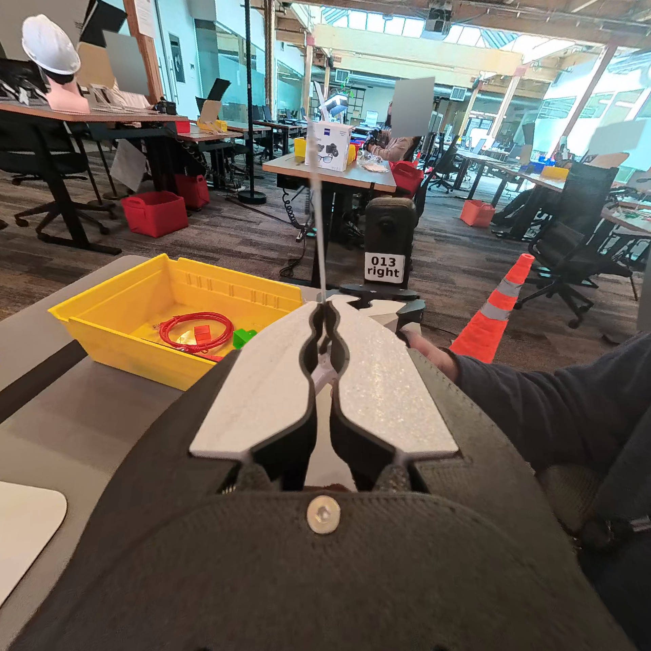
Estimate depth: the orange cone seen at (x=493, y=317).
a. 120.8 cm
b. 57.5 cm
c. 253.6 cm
a
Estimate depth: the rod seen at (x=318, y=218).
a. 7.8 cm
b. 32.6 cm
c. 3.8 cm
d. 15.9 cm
d
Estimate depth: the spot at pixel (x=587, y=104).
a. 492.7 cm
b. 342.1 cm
a
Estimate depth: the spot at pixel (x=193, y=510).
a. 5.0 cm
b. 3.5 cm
a
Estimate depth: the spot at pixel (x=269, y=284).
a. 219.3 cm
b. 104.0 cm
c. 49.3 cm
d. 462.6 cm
c
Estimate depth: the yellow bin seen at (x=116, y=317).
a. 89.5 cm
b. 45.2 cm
b
